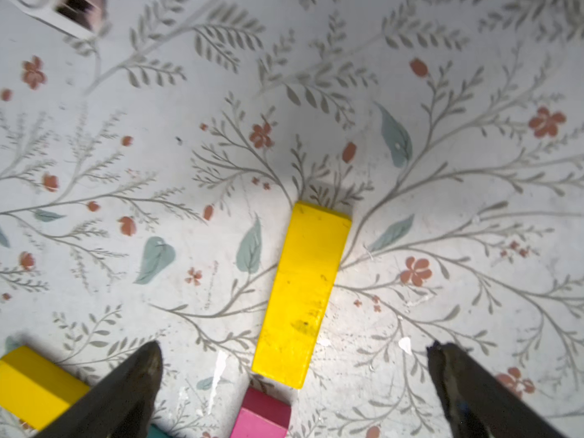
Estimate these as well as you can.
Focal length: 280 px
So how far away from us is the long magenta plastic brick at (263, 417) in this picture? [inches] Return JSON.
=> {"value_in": 6.0}
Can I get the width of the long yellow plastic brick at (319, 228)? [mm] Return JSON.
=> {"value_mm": 29}
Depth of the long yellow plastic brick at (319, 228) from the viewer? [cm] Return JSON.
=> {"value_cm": 13.7}
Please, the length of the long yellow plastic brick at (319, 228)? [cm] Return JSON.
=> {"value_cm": 9.1}
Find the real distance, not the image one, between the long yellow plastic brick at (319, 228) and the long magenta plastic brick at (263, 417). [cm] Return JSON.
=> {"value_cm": 10.4}
